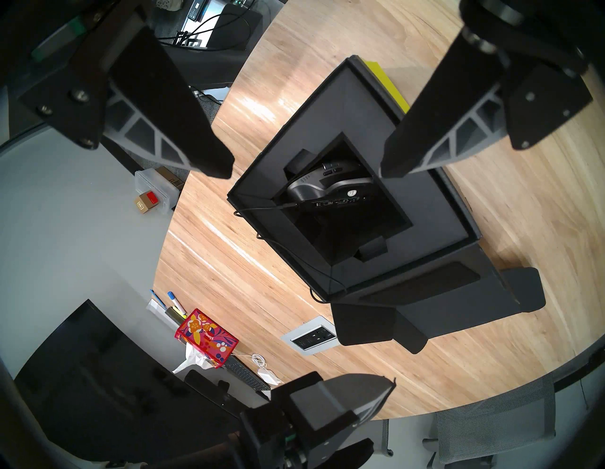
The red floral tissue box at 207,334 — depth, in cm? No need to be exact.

88 cm

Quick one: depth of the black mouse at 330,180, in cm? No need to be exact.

26 cm

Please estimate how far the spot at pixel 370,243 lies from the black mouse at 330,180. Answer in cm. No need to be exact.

10 cm

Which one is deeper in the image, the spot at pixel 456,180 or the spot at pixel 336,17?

The spot at pixel 456,180

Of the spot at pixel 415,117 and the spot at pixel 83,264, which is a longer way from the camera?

The spot at pixel 83,264

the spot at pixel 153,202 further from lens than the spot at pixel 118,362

Yes

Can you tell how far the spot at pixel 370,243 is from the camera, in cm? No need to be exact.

29 cm

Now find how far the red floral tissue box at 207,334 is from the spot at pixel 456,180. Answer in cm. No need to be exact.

96 cm

